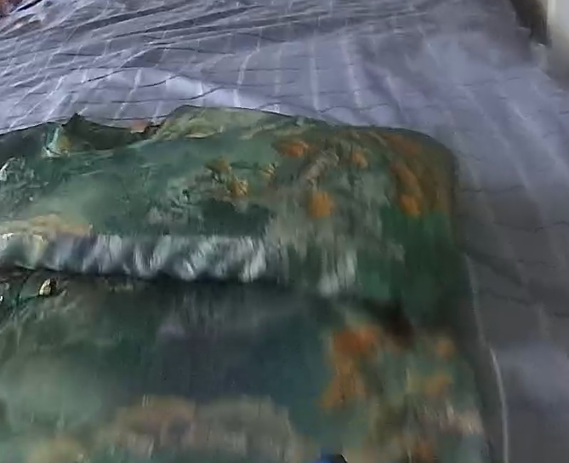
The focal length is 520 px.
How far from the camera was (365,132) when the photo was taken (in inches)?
14.49

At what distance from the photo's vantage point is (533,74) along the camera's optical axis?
62.9 cm

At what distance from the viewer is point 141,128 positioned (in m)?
0.497

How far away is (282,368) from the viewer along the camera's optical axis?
22.2 centimetres

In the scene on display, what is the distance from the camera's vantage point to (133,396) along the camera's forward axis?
208 millimetres

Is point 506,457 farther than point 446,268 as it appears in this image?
No

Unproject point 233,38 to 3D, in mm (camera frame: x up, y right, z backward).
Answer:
(331, -72, -848)

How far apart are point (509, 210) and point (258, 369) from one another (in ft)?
0.806

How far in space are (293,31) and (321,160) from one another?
607mm

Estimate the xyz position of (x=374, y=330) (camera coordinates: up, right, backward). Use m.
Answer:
(-0.046, 0.044, -0.245)

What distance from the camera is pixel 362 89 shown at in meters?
0.581

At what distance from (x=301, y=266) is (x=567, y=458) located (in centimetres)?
16.1

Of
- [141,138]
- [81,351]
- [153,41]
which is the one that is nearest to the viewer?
[81,351]

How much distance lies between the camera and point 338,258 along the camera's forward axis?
267 millimetres

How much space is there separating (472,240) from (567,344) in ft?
0.361

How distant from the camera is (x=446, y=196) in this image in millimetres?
323

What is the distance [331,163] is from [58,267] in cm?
18.4

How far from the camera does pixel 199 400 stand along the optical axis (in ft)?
0.674

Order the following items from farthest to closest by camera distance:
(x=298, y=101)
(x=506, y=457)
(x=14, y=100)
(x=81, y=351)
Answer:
(x=14, y=100), (x=298, y=101), (x=81, y=351), (x=506, y=457)

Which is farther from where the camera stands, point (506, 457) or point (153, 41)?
point (153, 41)

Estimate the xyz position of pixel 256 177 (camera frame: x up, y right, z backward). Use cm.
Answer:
(3.4, -1.7, -33.1)

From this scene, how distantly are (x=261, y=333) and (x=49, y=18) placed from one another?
1325 millimetres

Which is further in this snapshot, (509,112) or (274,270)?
(509,112)
